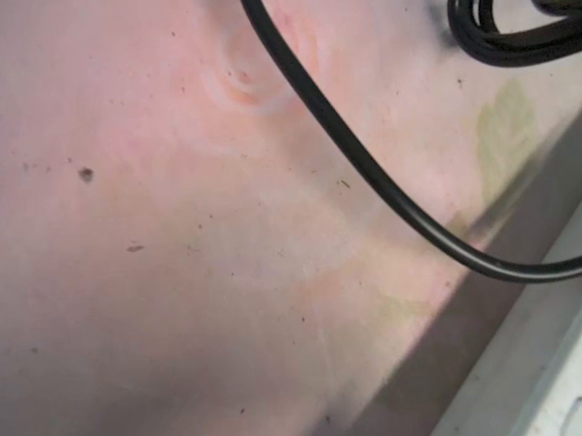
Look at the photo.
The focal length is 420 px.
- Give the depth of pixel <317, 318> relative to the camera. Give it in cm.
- 11 centimetres
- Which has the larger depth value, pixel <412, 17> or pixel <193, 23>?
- pixel <412, 17>
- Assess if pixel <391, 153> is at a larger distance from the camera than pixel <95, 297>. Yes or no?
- yes
